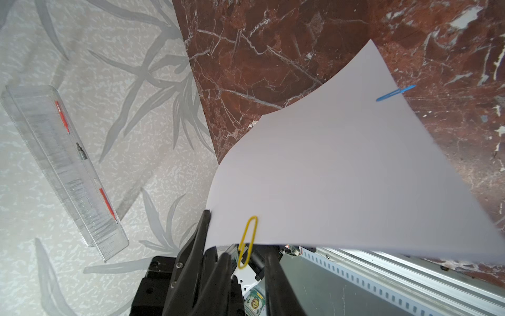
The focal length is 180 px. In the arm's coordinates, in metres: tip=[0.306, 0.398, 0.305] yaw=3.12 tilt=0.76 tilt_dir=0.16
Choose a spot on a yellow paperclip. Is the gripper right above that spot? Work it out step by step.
Yellow paperclip: at (255, 217)
Going straight down, the gripper lands at: (377, 112)
Offset right in the picture ≈ -0.017 m
Offset up in the picture ≈ -0.005 m
Picture right, in the arm's axes = (cos(yaw), sin(yaw)) = (cos(3.12), sin(3.12)) = (-1.000, 0.022)
Picture up, in the arm's axes = (-sin(yaw), cos(yaw)) = (-0.022, -1.000)
Move = offset right × picture right + offset up × picture up = -0.017 × (-1.000, 0.022) + (-0.005) × (-0.022, -1.000) = (0.017, 0.005) m
Goal = tip + move = (0.306, 0.398) + (0.017, 0.005) = (0.323, 0.403) m
Distance to move = √(0.017² + 0.005²) = 0.018 m
Lined up (within 0.02 m)? 0.018 < 0.02, so yes
